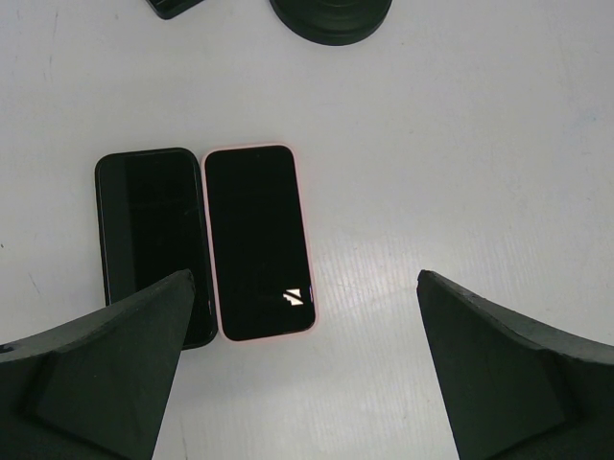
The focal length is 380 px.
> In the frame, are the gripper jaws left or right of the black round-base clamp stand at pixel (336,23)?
left
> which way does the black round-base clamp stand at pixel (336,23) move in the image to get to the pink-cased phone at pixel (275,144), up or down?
down
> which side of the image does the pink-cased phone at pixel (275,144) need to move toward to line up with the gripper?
right
